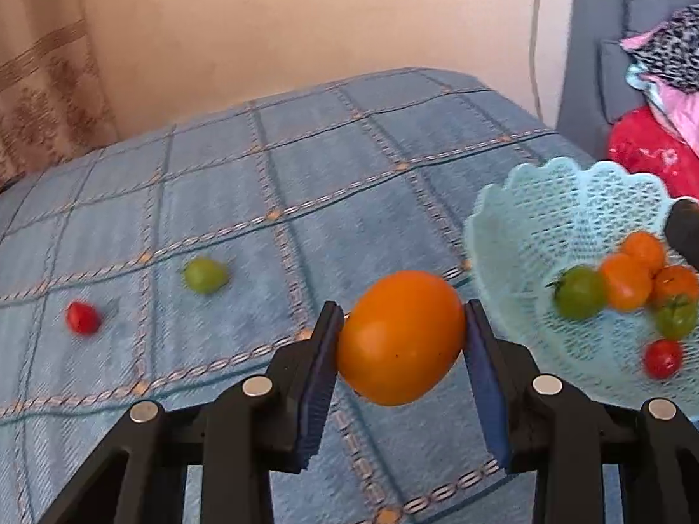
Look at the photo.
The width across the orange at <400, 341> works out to 3 cm.
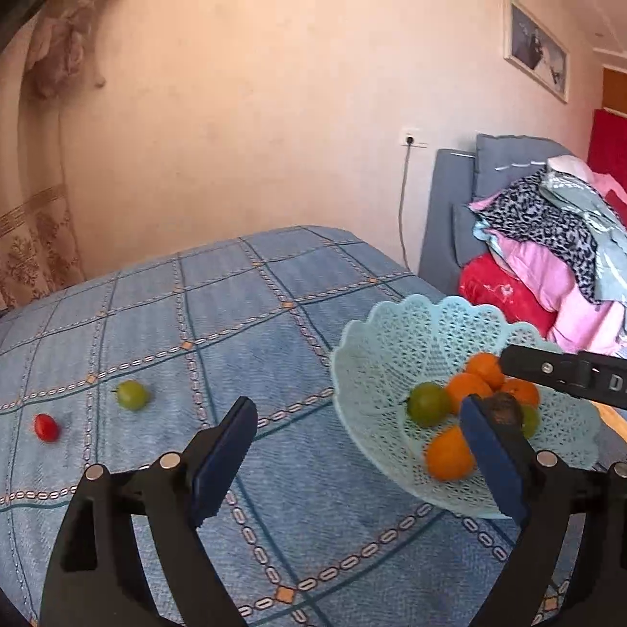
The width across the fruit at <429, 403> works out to 3 cm.
